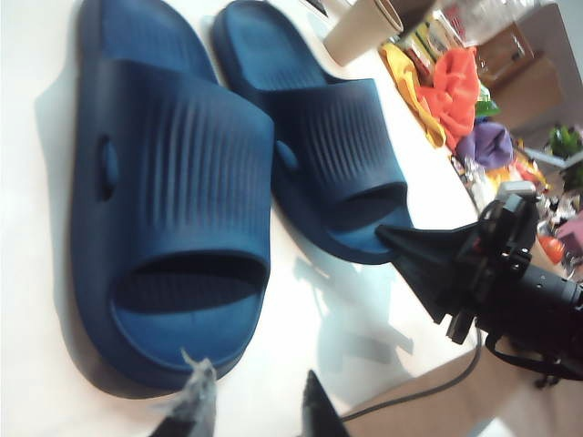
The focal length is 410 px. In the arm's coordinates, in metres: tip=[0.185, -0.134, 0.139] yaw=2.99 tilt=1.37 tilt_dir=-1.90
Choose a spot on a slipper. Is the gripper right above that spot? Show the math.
Slipper: pixel (170, 222)
Spot straight below the gripper: below the picture
Gap right in the picture: about -0.009 m
Gap up in the picture: about 0.093 m
Picture right, in the arm's axes = (cos(yaw), sin(yaw)) = (cos(2.99), sin(2.99)) = (-0.989, 0.151)
Picture up, in the arm's axes = (-sin(yaw), cos(yaw)) = (-0.151, -0.989)
Move = gap right * picture right + gap up * picture up = -0.009 * (-0.989, 0.151) + 0.093 * (-0.151, -0.989) = (-0.005, -0.093) m
New position = tip + move = (0.185, -0.134) + (-0.005, -0.093) = (0.180, -0.227) m
Length of the move = sqrt((-0.005)^2 + (-0.093)^2) = 0.093 m
Lined up (within 0.02 m)? 0.093 >= 0.02, so no
